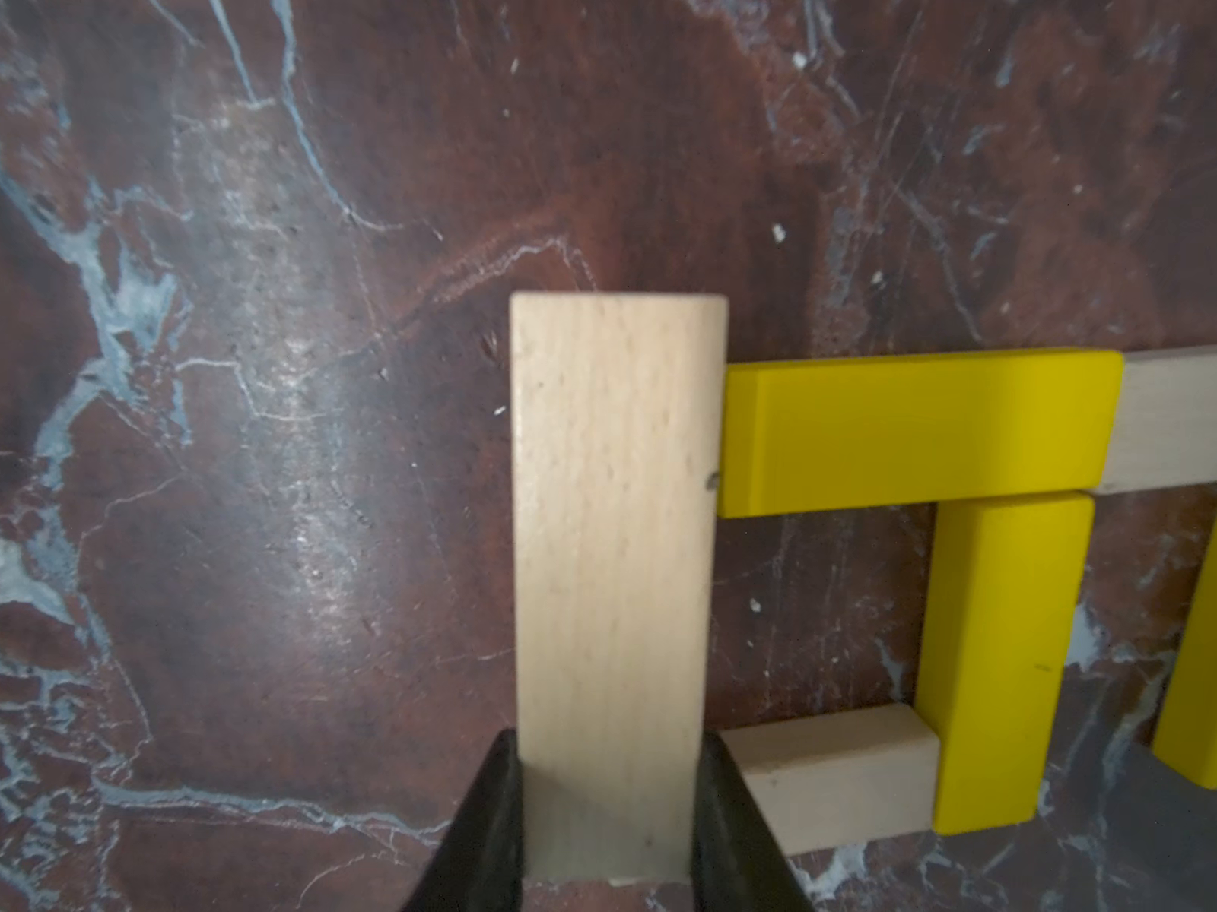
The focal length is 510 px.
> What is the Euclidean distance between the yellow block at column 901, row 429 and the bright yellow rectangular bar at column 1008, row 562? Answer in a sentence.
From the yellow block at column 901, row 429 to the bright yellow rectangular bar at column 1008, row 562 it is 0.046 m.
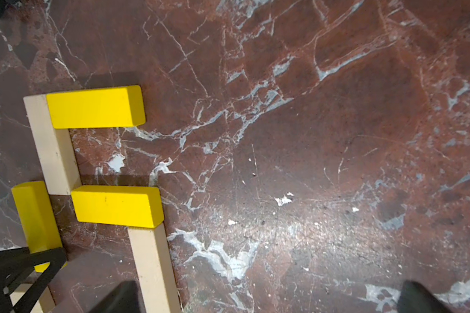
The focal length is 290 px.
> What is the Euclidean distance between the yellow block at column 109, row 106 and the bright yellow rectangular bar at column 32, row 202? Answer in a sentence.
From the yellow block at column 109, row 106 to the bright yellow rectangular bar at column 32, row 202 it is 0.150 m.
